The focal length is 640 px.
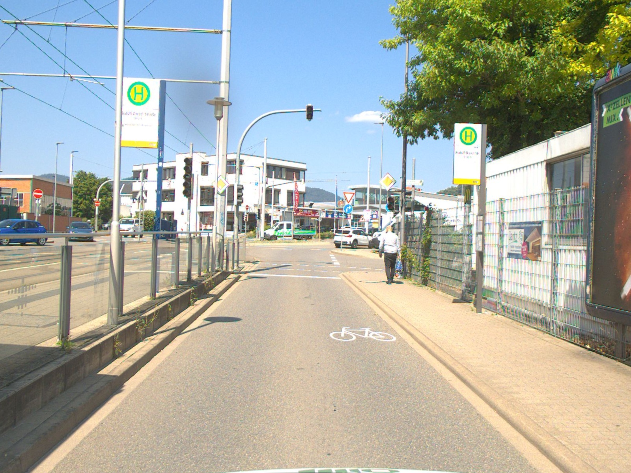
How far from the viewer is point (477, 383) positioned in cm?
647

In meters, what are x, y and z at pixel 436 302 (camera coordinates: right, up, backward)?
(2.57, -1.33, -13.49)

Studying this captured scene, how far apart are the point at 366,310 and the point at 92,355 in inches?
287

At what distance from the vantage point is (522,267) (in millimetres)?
10858

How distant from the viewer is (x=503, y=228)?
39.0 ft

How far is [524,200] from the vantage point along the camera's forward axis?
482 inches

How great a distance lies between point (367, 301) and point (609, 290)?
7075 millimetres

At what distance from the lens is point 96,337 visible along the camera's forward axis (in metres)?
6.75

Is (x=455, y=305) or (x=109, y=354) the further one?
(x=455, y=305)

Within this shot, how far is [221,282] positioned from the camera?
16.8 meters

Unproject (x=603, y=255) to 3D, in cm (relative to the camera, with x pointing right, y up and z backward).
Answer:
(355, -22, -785)

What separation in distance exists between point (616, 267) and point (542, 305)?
2.45 m

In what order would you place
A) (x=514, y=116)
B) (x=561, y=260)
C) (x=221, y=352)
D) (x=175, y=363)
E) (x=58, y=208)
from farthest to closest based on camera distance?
(x=58, y=208) → (x=514, y=116) → (x=561, y=260) → (x=221, y=352) → (x=175, y=363)

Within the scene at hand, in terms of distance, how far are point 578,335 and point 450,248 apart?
22.9 ft

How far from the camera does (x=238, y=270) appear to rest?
74.0ft

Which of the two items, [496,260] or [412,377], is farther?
[496,260]

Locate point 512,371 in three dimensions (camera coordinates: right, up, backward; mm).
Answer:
(2101, -1374, -6812)

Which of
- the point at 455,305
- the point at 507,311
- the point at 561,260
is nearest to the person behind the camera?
the point at 561,260

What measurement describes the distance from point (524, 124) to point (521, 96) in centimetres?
103

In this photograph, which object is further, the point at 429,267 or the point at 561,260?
the point at 429,267

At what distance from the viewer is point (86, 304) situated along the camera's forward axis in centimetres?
916

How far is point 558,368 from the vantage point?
696 centimetres

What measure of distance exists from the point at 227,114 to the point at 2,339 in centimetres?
1461
